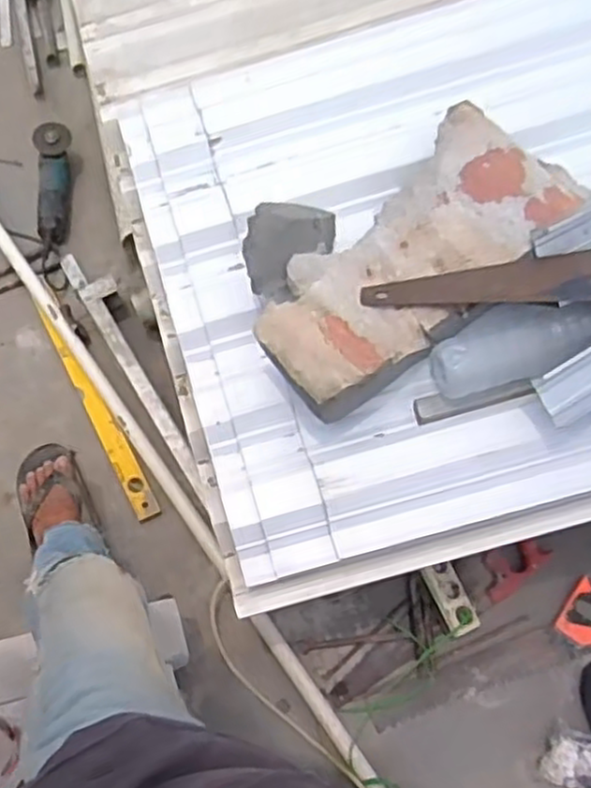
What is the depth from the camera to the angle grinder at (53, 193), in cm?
164.4
